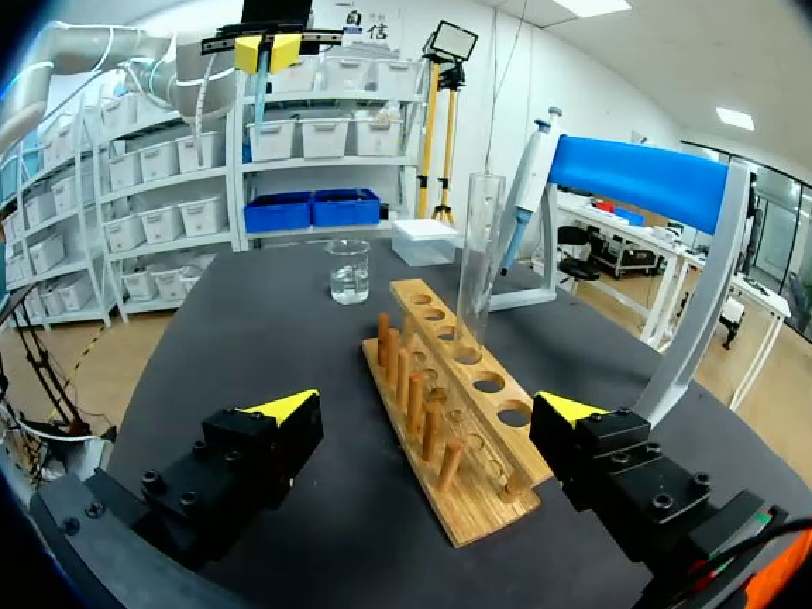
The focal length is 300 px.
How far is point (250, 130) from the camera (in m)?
1.28
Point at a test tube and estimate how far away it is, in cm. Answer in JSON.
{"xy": [487, 188], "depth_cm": 15.4}
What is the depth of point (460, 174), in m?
2.47
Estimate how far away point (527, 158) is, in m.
0.33
